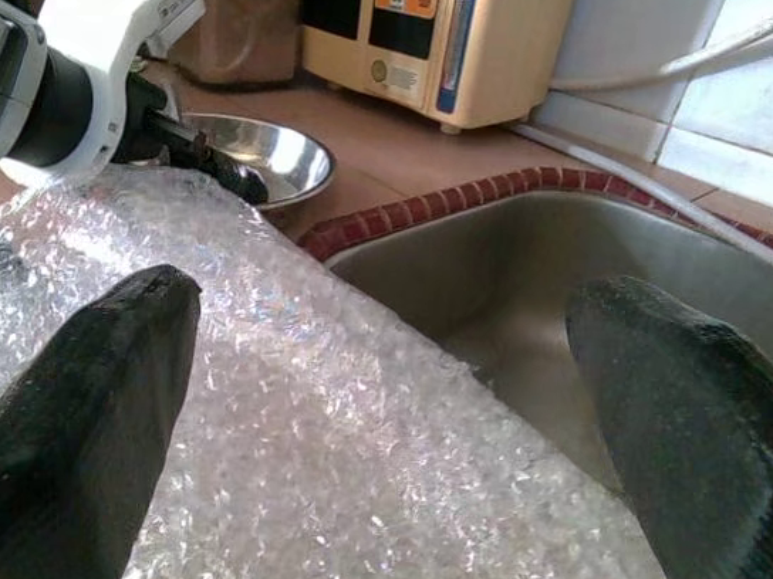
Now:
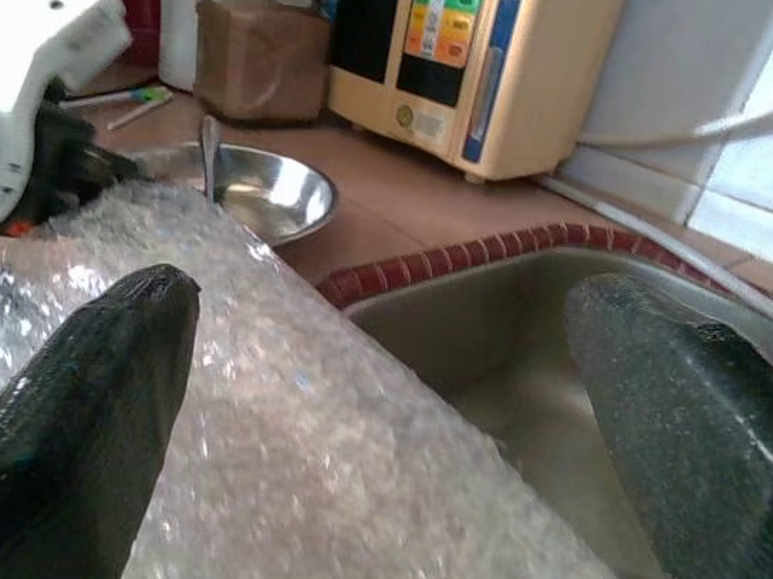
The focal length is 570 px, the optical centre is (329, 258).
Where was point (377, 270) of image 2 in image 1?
[359, 219]
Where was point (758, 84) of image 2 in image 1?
[719, 18]
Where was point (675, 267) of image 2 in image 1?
[645, 203]
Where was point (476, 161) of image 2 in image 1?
[451, 111]
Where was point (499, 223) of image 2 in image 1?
[475, 170]
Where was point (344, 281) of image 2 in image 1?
[328, 231]
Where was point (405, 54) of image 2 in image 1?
[376, 8]
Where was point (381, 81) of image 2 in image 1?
[354, 37]
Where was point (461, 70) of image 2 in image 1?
[431, 21]
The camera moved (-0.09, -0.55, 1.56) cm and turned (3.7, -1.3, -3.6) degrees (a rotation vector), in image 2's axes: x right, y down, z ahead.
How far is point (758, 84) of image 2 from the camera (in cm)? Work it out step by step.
Match in image 1: (719, 18)
Lens distortion: small
With the camera's turn undone = (719, 18) rotated by (-3.7, 1.3, 3.6) degrees = (742, 82)
Parallax in x = 742 - 758 = -16 px
Pixels from centre = 742 - 329 = 413 px
Depth = (focal length · move right - pixels from centre · move ahead) / parallax = (570 · (-0.09) - 413 · 1.56) / (-16) = (-51.3 - 644.28) / (-16) = -695.58 / (-16) = 43.5 cm
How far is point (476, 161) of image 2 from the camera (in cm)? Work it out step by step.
Match in image 1: (451, 111)
Lens distortion: small
With the camera's turn undone = (451, 111) rotated by (-3.7, 1.3, 3.6) degrees = (471, 157)
Parallax in x = 471 - 476 = -5 px, too small to triangulate
Depth by eye ≈ 45.7 cm
